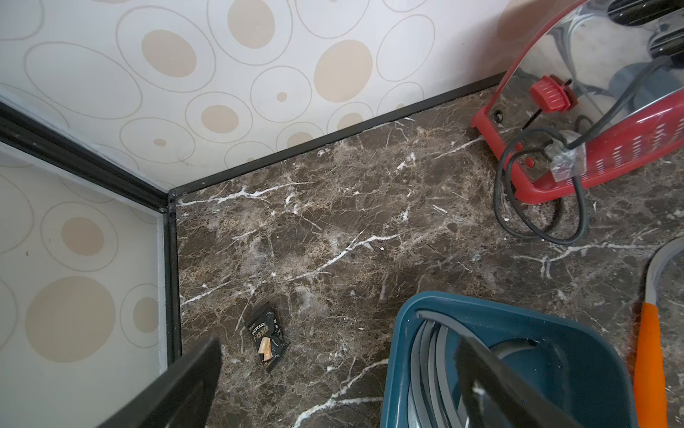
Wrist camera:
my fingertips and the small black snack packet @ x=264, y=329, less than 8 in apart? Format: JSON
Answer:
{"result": false}
